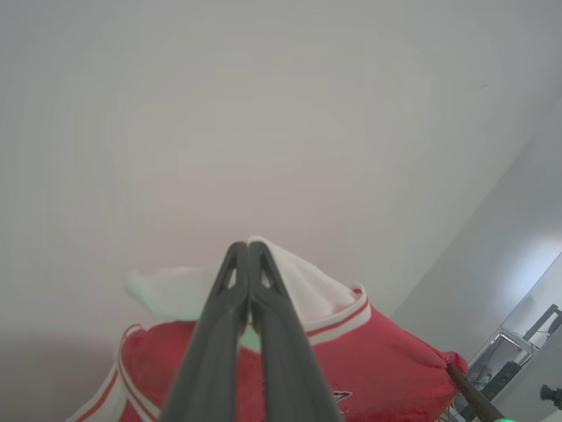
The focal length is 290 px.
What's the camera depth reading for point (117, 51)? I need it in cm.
21.0
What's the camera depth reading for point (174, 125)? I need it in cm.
23.9
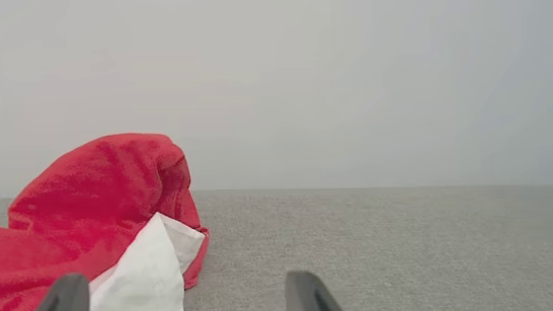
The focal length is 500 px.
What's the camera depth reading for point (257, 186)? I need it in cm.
63.8
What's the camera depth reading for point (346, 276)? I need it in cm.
30.9
